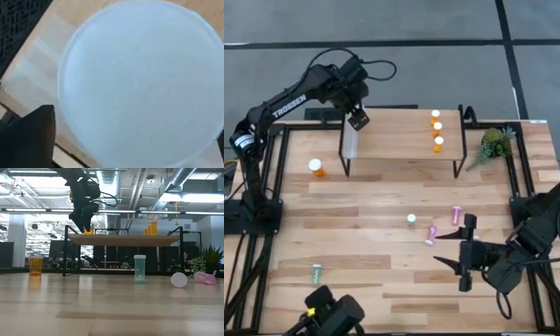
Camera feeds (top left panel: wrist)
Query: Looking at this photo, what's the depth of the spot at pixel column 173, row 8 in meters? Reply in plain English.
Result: I'd say 0.077 m.
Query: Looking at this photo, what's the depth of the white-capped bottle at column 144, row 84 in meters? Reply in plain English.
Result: I'd say 0.079 m.
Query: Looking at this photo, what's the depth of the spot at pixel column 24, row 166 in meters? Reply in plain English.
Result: I'd say 0.078 m.
